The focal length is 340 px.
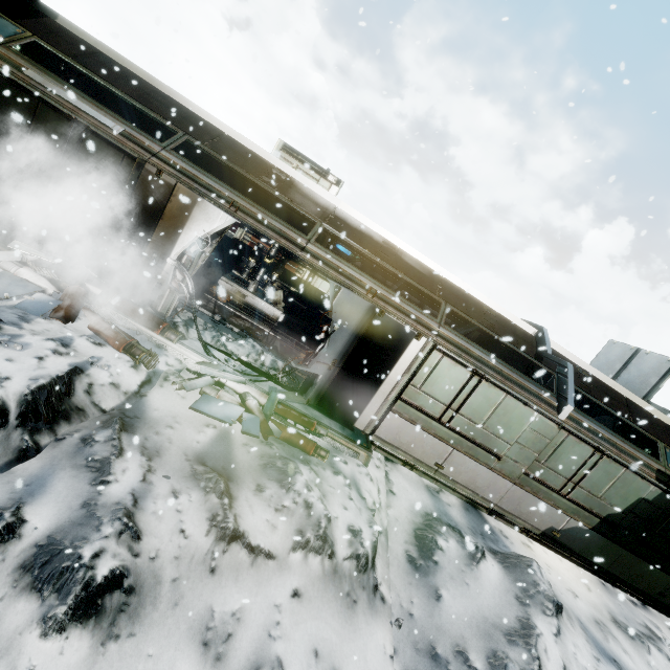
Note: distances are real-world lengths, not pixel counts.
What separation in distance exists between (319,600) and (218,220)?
6.21m

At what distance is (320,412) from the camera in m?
7.64

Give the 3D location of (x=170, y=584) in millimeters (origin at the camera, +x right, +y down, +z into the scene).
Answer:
(-1723, 2609, 3500)

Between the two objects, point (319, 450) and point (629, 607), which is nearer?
point (319, 450)

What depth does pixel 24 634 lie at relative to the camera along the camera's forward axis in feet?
9.27

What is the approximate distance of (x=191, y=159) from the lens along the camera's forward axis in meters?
13.0

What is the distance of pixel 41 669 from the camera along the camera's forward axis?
2.78 metres

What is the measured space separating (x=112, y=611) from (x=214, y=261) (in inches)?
543

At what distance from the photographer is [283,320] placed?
1377cm

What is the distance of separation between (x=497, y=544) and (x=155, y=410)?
294 inches

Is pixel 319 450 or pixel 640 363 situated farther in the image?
pixel 640 363

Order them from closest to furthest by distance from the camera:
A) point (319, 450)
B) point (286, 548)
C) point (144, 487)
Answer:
point (144, 487) < point (286, 548) < point (319, 450)

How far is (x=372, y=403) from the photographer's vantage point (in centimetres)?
787

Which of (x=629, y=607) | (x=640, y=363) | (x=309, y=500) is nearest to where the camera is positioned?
(x=309, y=500)

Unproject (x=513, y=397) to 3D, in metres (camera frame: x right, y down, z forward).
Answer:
(4.07, 1.42, 7.63)

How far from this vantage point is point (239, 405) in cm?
616

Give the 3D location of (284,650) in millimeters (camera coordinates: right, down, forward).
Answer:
(-543, 3377, 3584)

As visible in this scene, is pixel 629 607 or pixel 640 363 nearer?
pixel 629 607

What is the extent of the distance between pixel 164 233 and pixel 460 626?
27.8 ft

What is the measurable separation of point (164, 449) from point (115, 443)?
0.72m

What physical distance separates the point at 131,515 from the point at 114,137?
280 inches

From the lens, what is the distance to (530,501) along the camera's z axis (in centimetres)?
826

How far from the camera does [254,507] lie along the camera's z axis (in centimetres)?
447
